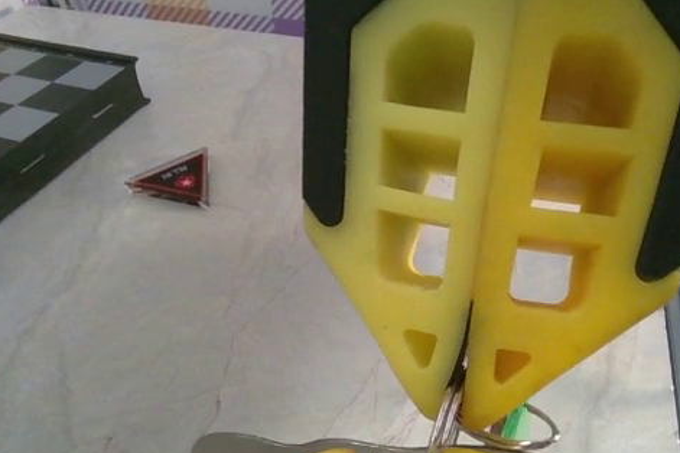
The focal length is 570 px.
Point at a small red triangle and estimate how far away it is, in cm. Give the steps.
Position in the image: (181, 178)
Opposite edges: (132, 177), (207, 177)
Apparent size = 207 - 132 = 75 px
Actual size ≈ 5.6 cm
Distance from the camera = focal length * actual size / apparent size = 570 * 5.6 / 75 = 42.6 cm
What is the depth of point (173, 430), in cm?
28.6
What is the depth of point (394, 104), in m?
0.073
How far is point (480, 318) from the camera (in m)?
0.080
